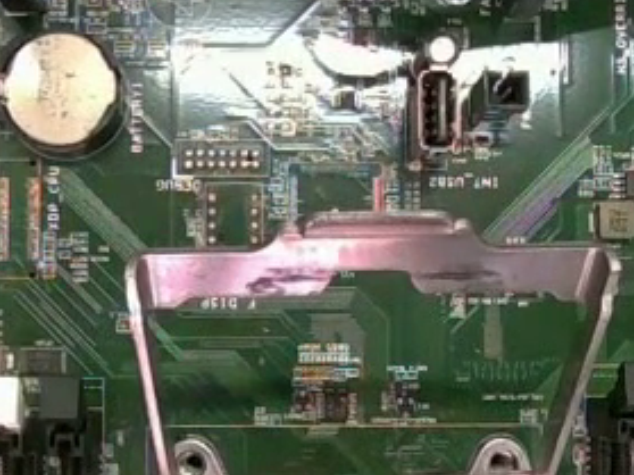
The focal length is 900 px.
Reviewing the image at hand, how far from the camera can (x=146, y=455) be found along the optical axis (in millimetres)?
158

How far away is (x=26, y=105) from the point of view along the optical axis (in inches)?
6.29

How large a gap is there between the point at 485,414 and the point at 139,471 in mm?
63

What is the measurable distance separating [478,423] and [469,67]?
6.5 centimetres

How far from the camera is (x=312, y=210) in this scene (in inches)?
6.52

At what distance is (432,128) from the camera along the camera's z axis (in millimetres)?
158

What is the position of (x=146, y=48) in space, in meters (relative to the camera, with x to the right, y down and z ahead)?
(-0.031, -0.034, 0.168)

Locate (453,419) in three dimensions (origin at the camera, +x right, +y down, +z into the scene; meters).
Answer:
(0.025, 0.033, 0.161)

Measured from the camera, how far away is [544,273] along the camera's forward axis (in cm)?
16.4

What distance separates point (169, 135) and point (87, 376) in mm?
46

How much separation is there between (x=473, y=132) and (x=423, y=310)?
0.111ft

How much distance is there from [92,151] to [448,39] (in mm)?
66

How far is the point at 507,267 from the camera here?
0.164 m

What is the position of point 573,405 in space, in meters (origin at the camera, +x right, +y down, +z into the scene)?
(0.046, 0.030, 0.160)

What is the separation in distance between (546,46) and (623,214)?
0.112 ft

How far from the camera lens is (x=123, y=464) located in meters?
0.157

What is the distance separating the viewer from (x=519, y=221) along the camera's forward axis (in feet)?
0.547

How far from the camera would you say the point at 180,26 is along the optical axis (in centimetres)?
16.9
